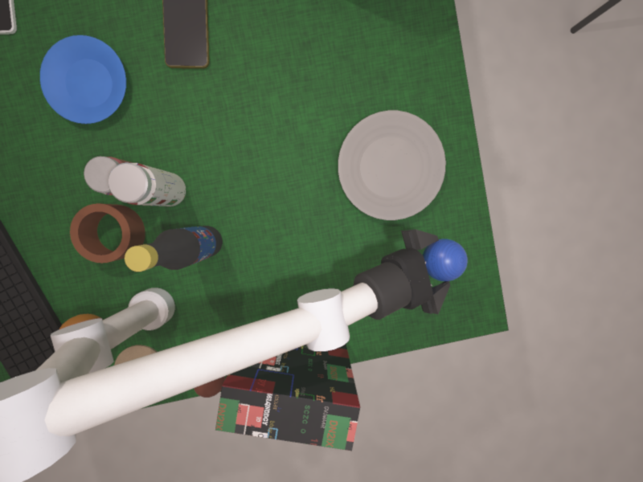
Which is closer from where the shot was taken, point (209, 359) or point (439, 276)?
point (209, 359)

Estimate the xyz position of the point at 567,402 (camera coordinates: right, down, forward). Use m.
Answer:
(1.179, 0.775, 1.503)

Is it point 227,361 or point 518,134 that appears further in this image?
point 518,134

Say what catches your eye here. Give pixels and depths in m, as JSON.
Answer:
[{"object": "box", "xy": [293, 399], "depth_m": 0.388}, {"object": "plate", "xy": [391, 165], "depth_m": 0.585}, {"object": "bottle", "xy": [175, 249], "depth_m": 0.425}]

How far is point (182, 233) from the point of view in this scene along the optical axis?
1.483 ft

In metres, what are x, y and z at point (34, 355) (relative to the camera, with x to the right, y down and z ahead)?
(-0.543, 0.217, 0.595)

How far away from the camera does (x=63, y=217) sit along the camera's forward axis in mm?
588

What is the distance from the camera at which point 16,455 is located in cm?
21.9

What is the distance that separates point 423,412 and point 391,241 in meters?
1.262

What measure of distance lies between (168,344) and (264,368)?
27.6 centimetres

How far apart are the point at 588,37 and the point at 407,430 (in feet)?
6.366

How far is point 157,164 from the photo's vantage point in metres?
0.582

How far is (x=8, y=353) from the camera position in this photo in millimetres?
592

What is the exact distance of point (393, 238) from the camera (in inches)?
23.67

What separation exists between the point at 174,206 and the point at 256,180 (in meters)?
0.161

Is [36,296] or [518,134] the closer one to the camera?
[36,296]

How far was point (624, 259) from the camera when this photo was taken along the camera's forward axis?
4.748 ft

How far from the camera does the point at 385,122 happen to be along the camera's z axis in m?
0.569
